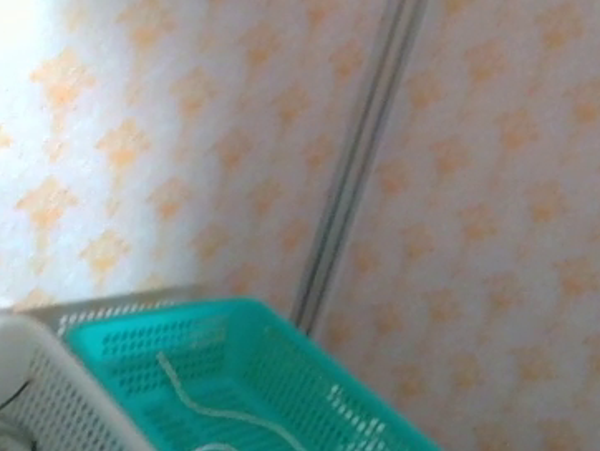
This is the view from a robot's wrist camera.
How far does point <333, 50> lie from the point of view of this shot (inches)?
32.4 in or so.
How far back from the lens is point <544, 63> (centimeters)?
It's 74.4 cm away.
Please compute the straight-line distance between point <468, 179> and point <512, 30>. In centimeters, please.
Roughly 18.2 cm in a straight line.
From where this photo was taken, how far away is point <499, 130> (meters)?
I'd estimate 0.786 m.
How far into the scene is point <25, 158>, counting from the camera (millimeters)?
624 mm.
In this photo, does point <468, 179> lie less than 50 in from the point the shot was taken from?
yes
